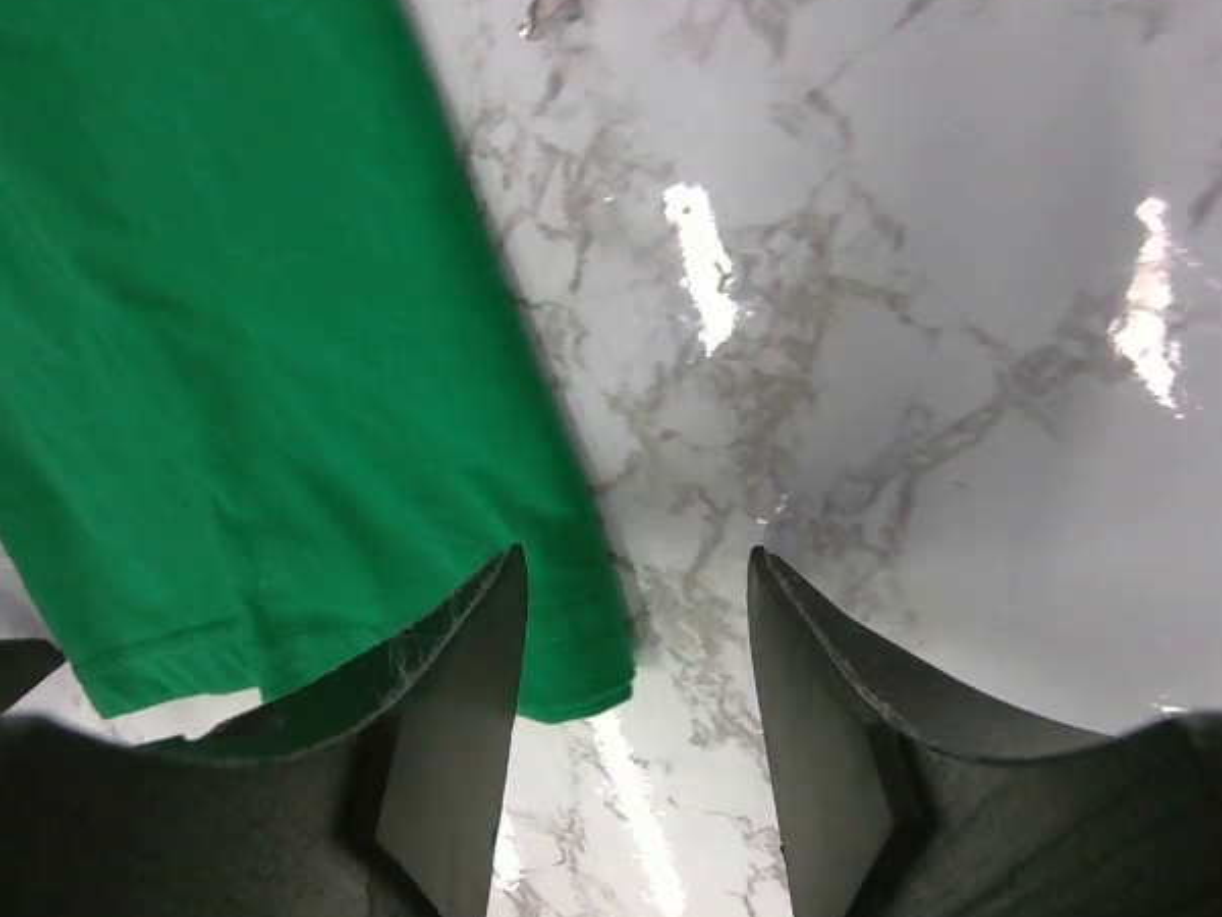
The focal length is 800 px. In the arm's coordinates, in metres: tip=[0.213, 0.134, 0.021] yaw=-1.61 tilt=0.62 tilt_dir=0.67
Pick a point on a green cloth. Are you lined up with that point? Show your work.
Green cloth: at (280, 422)
Spot straight below the gripper: (660, 543)
Error right in the image ≈ -0.091 m
Error up in the image ≈ 0.014 m
Image right, in the arm's axes = (cos(yaw), sin(yaw)) = (cos(-1.61), sin(-1.61)) = (-0.039, -0.999)
Image up, in the arm's axes = (-sin(yaw), cos(yaw)) = (0.999, -0.039)
Move = error right × image right + error up × image up = -0.091 × (-0.039, -0.999) + 0.014 × (0.999, -0.039) = (0.018, 0.090) m
New position = tip + move = (0.213, 0.134) + (0.018, 0.090) = (0.231, 0.224) m
Length of the move = √(0.018² + 0.090²) = 0.092 m
Lined up (within 0.02 m)? 0.092 ≥ 0.02, so no
